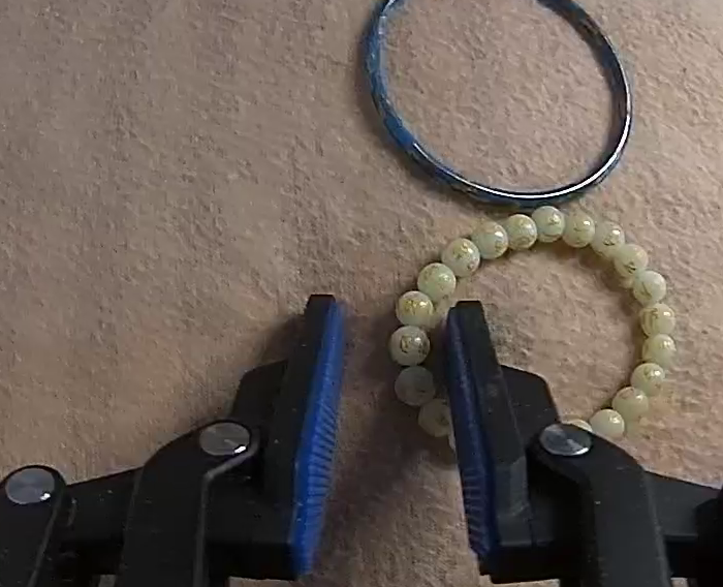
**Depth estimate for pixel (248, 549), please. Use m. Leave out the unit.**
0.071

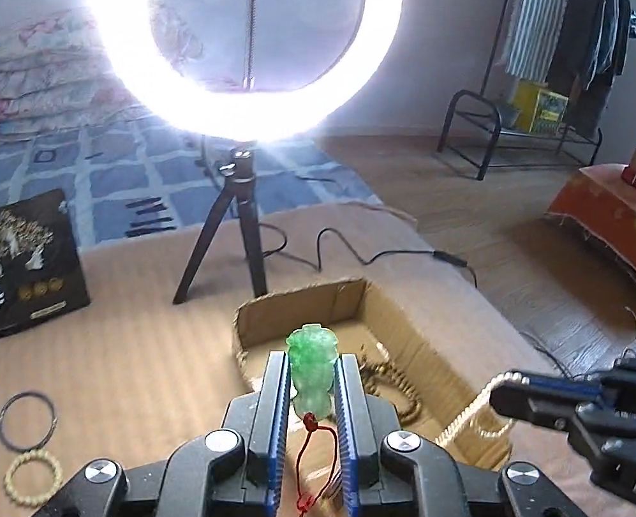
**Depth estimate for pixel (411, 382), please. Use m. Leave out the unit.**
0.402

